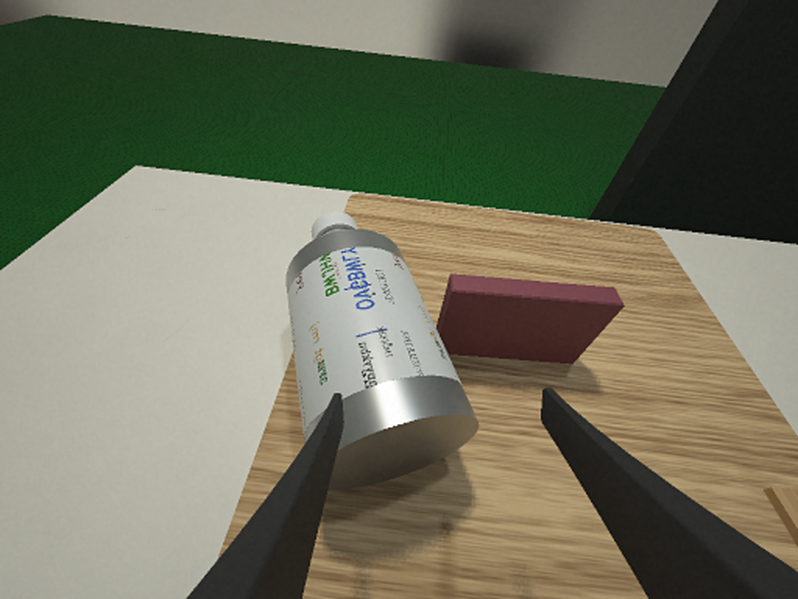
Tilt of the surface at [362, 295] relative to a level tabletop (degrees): 2
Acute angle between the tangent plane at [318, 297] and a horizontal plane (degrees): 34
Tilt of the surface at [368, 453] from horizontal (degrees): 90
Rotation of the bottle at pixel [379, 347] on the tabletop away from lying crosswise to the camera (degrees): 73
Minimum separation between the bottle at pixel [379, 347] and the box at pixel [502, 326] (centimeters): 0.9
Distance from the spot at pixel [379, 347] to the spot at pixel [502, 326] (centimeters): 8.5
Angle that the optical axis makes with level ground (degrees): 48
